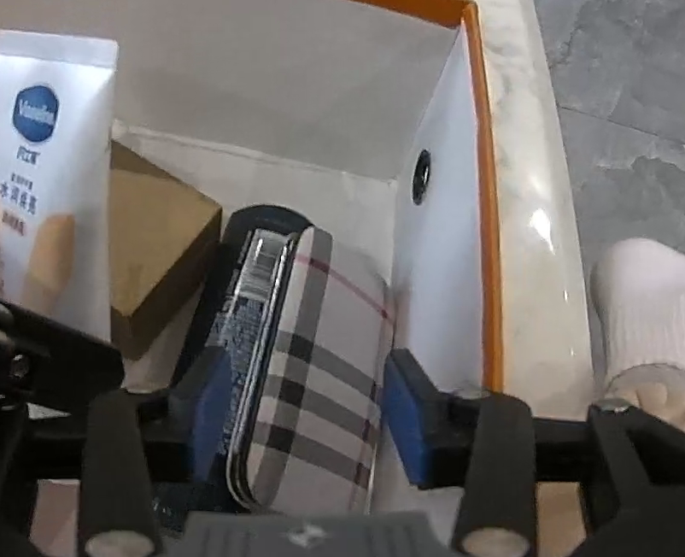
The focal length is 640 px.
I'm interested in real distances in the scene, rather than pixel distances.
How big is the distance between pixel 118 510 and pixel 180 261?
16.9 cm

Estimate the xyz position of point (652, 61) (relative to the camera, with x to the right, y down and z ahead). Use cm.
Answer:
(65.1, -43.3, 116.6)

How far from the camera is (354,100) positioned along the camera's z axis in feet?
0.882

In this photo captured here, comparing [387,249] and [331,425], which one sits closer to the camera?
[331,425]

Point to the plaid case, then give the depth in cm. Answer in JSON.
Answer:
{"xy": [320, 363], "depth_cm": 21.8}

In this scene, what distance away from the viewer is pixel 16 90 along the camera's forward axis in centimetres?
13.0

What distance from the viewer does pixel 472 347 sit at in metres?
0.166

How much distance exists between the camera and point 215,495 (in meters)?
0.188

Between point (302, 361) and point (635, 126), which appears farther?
point (635, 126)

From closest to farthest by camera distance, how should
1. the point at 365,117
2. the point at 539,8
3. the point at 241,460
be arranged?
the point at 241,460, the point at 365,117, the point at 539,8

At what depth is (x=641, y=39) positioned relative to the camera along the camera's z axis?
1194 millimetres

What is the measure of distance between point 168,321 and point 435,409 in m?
0.166

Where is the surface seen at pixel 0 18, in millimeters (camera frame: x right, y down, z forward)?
(-151, -112, 238)

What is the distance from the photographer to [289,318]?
0.218 metres

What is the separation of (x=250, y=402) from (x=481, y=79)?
13.0 cm

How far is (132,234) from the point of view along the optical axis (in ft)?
0.732

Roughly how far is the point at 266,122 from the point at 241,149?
0.023 metres

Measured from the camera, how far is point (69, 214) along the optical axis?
125 millimetres
